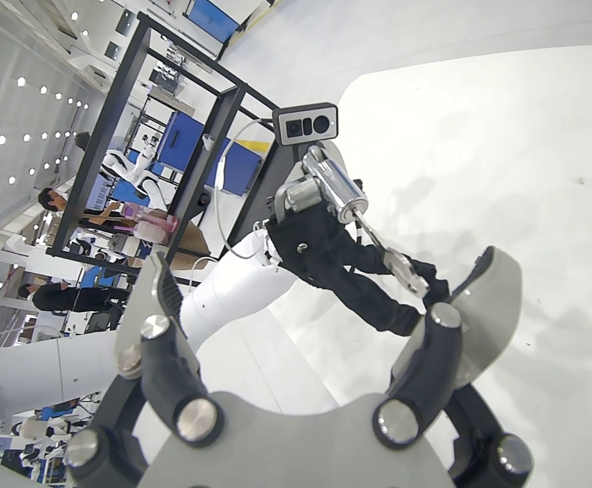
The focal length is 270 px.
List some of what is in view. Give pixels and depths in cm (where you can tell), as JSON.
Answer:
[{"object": "key", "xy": [400, 269]}, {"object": "lock", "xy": [332, 190], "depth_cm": 13.6}]

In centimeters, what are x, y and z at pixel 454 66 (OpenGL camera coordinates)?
(27.0, 30.7, -42.4)

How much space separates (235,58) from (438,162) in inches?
237.51

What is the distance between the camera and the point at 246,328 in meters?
2.001

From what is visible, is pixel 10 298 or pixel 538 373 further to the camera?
pixel 10 298

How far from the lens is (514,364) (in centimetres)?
26.2

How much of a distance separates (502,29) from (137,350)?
5.577 feet

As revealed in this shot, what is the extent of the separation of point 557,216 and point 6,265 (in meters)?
7.182

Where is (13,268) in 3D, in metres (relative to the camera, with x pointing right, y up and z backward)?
(-5.258, -0.457, -4.761)

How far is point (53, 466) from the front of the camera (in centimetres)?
335.1

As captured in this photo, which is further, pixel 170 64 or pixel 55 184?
pixel 55 184

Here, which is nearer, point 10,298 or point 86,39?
point 10,298

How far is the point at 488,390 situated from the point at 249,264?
0.324m

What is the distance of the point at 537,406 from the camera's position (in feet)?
0.774

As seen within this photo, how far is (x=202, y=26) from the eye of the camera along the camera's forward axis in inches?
204.78

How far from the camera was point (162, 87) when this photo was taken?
4999 millimetres

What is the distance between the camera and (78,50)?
5055 millimetres

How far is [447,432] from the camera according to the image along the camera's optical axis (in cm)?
29.0
